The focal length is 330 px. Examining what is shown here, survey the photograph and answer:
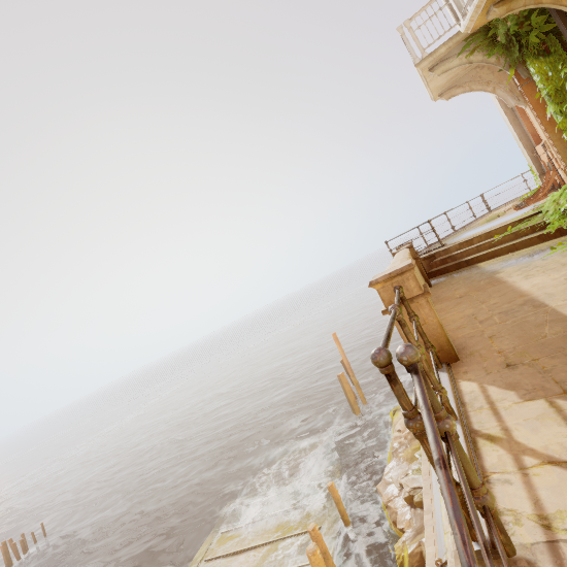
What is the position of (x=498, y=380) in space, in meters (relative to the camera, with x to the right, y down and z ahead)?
(1.88, 0.85, 2.96)

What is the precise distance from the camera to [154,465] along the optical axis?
3425 centimetres

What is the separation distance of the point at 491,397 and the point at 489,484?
98 centimetres

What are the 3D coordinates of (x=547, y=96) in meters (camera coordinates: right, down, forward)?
(5.80, -4.12, 7.32)

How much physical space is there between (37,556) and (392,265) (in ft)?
122

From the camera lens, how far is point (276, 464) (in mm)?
21169

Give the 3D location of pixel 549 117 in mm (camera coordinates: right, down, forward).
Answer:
(5899, -3701, 7392)

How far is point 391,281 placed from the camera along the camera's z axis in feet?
12.5

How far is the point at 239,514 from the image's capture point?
1714 centimetres

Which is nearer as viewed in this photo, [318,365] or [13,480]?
[318,365]

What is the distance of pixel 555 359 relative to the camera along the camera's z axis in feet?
9.43

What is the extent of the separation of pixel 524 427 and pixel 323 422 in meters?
24.6

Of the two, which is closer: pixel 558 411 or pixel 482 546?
pixel 482 546

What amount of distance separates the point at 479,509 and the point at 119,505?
116 feet

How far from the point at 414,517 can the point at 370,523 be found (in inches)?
180

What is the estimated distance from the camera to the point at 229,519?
56.4 feet

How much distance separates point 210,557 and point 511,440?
1737 centimetres

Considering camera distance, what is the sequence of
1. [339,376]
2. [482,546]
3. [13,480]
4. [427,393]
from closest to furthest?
[482,546] < [427,393] < [339,376] < [13,480]

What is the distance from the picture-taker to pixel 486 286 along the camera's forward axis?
20.1 feet

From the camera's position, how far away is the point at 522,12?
6775mm

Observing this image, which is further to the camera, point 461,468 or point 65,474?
point 65,474

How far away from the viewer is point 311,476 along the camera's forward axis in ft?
56.9

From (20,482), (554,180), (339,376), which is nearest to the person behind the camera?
(554,180)
